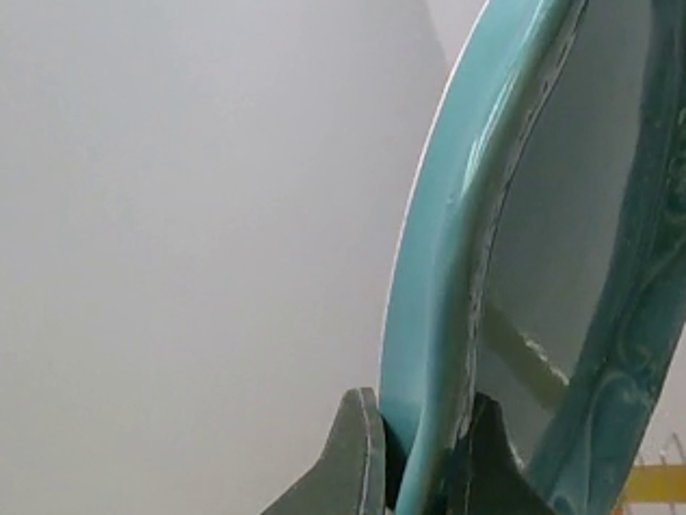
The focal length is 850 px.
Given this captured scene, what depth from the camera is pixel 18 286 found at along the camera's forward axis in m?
0.529

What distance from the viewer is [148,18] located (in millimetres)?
583

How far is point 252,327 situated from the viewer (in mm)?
615

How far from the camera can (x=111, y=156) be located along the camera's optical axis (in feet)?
1.851

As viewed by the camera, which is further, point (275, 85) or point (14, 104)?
point (275, 85)

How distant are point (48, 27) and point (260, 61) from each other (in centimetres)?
14.3

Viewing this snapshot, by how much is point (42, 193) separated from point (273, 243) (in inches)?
6.25

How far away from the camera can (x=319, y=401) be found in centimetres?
64.4

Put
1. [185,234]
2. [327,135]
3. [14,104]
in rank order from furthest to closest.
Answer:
[327,135] → [185,234] → [14,104]

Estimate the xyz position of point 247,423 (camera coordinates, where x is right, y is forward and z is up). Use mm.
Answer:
(-66, 611, -118)

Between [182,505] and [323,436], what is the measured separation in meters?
0.115

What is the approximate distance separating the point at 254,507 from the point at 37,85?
1.022 ft

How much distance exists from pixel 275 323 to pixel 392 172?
0.526 ft

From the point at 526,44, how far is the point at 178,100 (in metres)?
0.513

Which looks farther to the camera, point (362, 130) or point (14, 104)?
point (362, 130)

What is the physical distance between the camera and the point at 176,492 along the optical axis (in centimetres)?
58.2

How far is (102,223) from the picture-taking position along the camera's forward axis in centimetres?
55.9

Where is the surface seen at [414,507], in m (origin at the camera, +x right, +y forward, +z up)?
(0.008, 0.094, -0.028)

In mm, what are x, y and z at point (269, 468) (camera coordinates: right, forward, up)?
(-52, 619, -153)

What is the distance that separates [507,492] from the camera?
95mm

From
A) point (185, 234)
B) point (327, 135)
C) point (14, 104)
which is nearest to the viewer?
point (14, 104)

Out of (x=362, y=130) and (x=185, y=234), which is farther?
(x=362, y=130)

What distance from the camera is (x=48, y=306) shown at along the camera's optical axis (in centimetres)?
53.9
